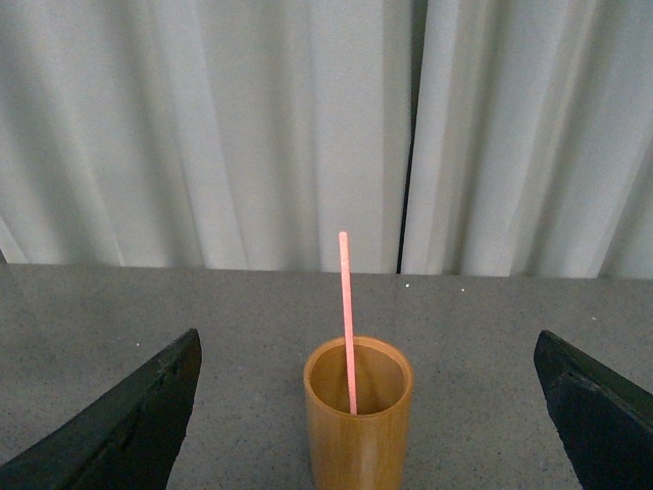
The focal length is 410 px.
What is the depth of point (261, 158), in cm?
57.5
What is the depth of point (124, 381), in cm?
7.9
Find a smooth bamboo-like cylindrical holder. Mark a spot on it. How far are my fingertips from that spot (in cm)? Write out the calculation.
Where the fingertips would meet: pixel (359, 341), depth ≈ 10.0 cm
Smooth bamboo-like cylindrical holder: pixel (357, 449), depth ≈ 27.9 cm
Ahead = object depth - fingertip depth = 27.9 - 10.0 = 17.9 cm
Right of the fingertips ≈ 1.3 cm
Down from the fingertips ≈ 11.5 cm
Total distance = √(ahead² + right² + down²) = √(17.9² + 1.3² + 11.5²) = 21.3 cm
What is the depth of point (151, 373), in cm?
8.1
